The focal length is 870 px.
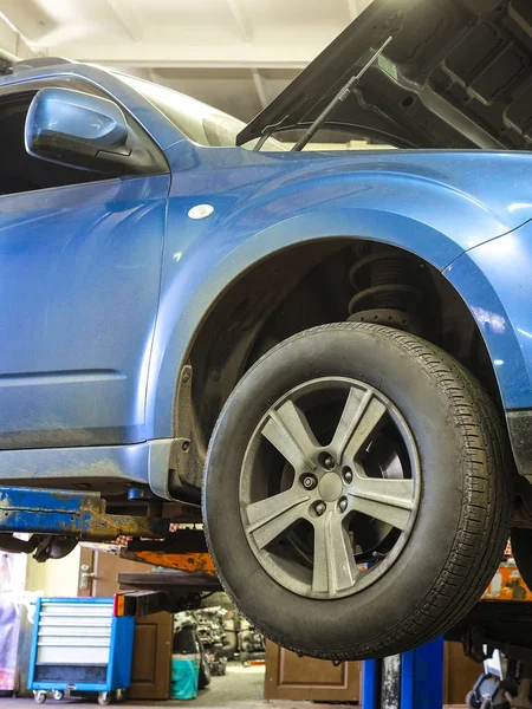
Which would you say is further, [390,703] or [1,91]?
[390,703]

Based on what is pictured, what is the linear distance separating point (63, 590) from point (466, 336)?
26.6ft

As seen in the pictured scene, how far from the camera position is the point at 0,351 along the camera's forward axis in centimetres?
215

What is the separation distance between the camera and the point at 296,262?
195 cm

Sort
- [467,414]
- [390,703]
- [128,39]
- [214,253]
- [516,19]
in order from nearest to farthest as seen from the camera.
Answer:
[467,414]
[214,253]
[516,19]
[390,703]
[128,39]

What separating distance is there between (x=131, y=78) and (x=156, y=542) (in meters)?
1.74

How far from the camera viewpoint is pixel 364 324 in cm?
175

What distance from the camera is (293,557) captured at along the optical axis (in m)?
1.75

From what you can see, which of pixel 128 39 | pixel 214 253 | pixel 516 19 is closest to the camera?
pixel 214 253

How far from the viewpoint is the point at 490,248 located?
60.4 inches

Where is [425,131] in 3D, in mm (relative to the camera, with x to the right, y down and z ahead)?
(456, -639, 2504)

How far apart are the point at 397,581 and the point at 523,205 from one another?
70cm

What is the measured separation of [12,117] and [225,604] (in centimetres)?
813

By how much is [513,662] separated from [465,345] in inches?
112

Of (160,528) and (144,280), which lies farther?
(160,528)

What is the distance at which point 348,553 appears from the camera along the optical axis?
5.27 feet

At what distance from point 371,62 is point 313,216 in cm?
53

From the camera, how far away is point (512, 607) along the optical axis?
3488mm

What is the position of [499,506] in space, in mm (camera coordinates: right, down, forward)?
(414, 269, 1548)

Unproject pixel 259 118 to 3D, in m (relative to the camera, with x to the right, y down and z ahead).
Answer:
(-0.02, -0.58, 2.16)

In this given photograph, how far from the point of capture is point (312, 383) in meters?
1.71

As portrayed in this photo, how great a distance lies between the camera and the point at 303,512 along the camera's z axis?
1.66 m

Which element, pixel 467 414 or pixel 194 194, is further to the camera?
pixel 194 194
